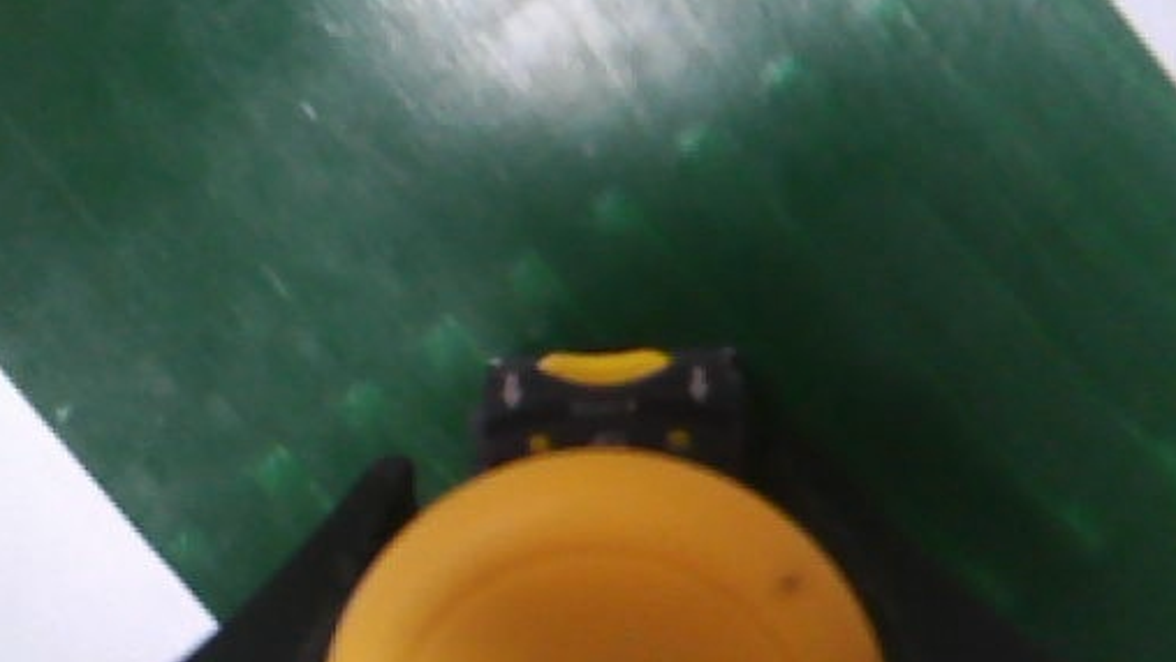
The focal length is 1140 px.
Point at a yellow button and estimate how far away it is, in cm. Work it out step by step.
Location: (600, 630)
Endpoints: (339, 629), (871, 629)
Size in the image = 871 − 339 = 532 px
Real size ≈ 3.6 cm
Depth = focal length × real size / size in the image = 1140 × 3.6 / 532 = 7.7 cm
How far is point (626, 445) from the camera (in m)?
0.10
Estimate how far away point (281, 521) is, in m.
0.16
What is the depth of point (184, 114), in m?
0.15
